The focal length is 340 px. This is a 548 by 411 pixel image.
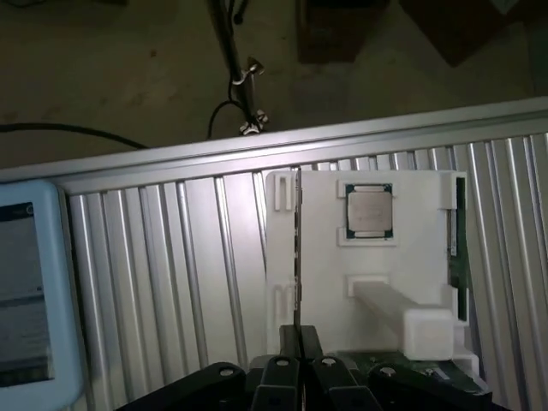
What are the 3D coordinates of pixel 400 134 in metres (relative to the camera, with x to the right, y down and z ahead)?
(0.132, -0.078, 0.349)

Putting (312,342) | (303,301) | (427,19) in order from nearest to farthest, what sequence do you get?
(312,342) < (303,301) < (427,19)

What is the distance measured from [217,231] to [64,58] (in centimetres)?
127.5

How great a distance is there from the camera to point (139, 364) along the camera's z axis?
33.9cm

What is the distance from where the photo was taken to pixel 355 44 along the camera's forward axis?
1.09 metres

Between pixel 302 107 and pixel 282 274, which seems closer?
pixel 282 274

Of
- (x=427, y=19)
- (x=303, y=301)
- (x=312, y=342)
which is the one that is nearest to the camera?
(x=312, y=342)

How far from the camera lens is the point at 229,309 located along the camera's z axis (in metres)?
0.34

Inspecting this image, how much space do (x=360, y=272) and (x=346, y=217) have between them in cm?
5.6

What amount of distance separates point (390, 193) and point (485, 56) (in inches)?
48.86

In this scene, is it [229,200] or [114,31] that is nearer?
[229,200]

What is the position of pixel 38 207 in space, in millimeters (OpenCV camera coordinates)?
(-215, -2, 306)

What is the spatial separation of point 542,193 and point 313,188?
0.24 meters

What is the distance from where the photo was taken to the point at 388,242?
326 millimetres

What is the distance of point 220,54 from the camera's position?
4.002 feet

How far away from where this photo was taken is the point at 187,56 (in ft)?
4.01

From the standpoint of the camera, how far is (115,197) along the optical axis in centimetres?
34.4

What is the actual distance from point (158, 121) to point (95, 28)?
43.1 cm

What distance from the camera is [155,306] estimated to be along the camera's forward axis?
34.2cm

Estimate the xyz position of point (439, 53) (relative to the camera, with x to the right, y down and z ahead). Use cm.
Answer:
(61.1, -57.3, 122.4)

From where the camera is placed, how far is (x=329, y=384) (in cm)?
9.4

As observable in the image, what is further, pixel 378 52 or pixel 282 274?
pixel 378 52

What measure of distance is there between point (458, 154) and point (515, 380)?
23.7cm
